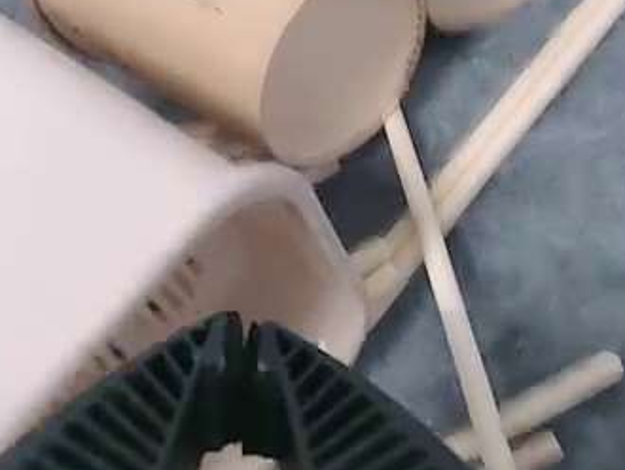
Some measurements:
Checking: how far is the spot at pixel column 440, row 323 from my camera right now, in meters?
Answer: Approximately 0.195 meters.
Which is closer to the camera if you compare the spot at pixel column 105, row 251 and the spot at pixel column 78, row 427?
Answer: The spot at pixel column 78, row 427.
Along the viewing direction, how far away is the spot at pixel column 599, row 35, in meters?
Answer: Approximately 0.215 meters.
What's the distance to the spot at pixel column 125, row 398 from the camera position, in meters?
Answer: Approximately 0.106 meters.
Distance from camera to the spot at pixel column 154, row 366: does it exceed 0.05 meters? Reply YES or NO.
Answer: YES.
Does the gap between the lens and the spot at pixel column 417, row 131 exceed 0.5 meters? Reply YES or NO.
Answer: NO.
